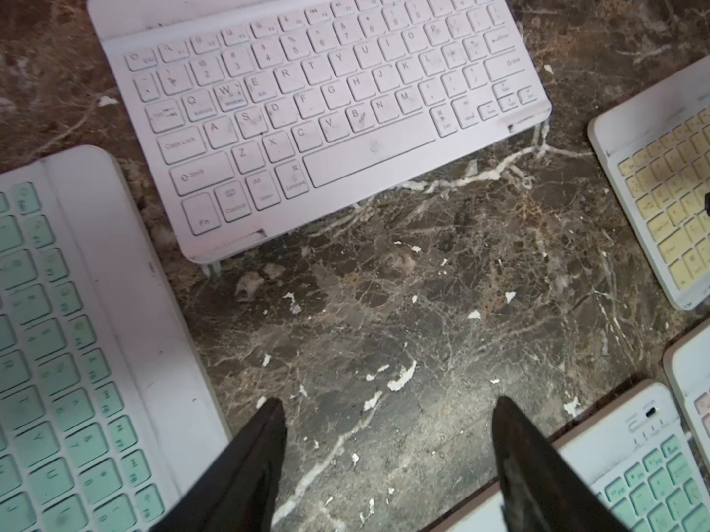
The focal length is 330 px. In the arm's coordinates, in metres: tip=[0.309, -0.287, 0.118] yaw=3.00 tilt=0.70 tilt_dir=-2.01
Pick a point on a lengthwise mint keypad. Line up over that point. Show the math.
Lengthwise mint keypad: pixel (33, 454)
Where the gripper would land: (345, 356)
Gap right in the picture ≈ -0.141 m
Gap up in the picture ≈ -0.034 m
Picture right, in the arm's axes = (cos(yaw), sin(yaw)) = (cos(3.00), sin(3.00)) = (-0.990, 0.141)
Picture up, in the arm's axes = (-sin(yaw), cos(yaw)) = (-0.141, -0.990)
Move = gap right × picture right + gap up × picture up = -0.141 × (-0.990, 0.141) + (-0.034) × (-0.141, -0.990) = (0.144, 0.014) m
Goal = tip + move = (0.309, -0.287) + (0.144, 0.014) = (0.453, -0.273) m
Length of the move = √(0.144² + 0.014²) = 0.145 m
Lined up before the move (within 0.02 m)? 0.145 ≥ 0.02, so no
